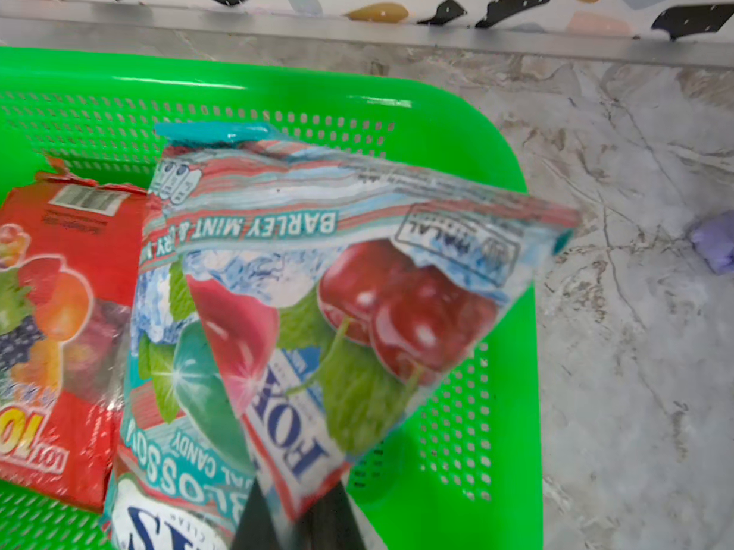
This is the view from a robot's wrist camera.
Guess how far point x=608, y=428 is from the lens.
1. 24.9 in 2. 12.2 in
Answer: 2.
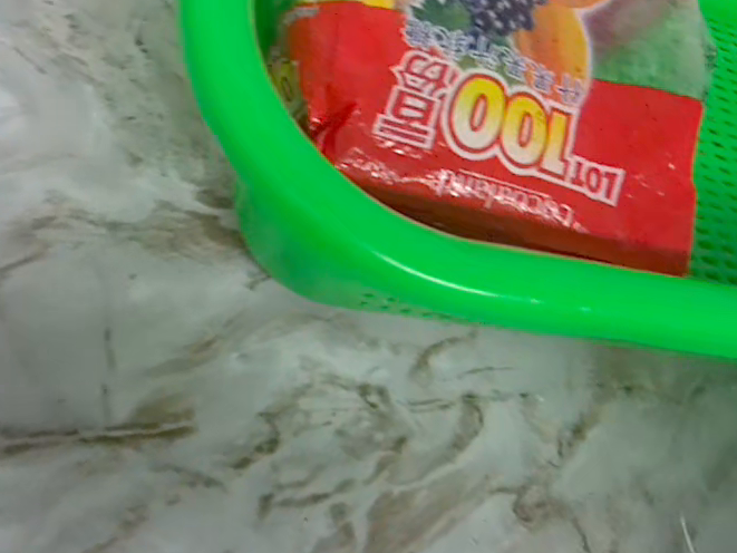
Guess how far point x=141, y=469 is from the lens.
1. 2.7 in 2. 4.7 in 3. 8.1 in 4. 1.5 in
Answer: 3.
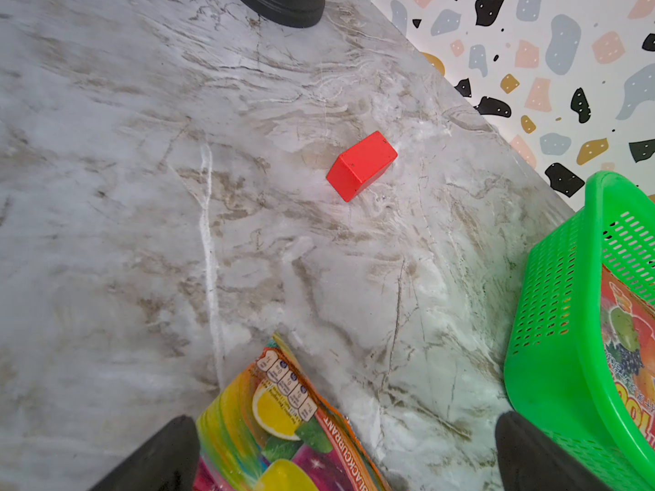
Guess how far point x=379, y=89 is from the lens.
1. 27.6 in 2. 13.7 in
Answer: 2.
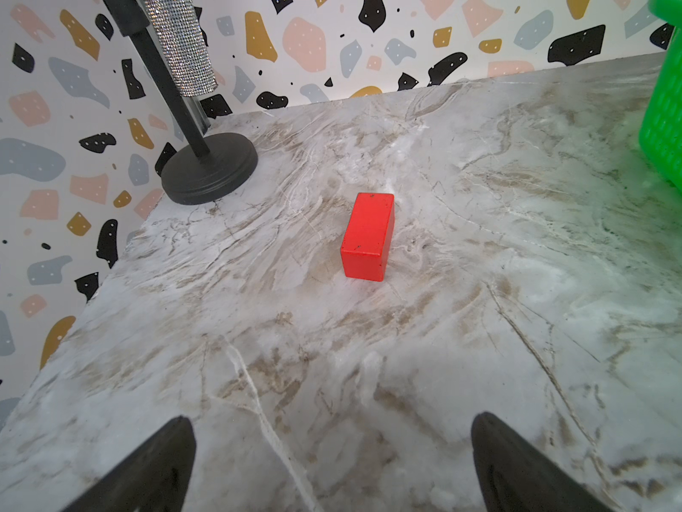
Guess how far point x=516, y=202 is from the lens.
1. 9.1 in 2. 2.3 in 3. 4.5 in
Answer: 1.
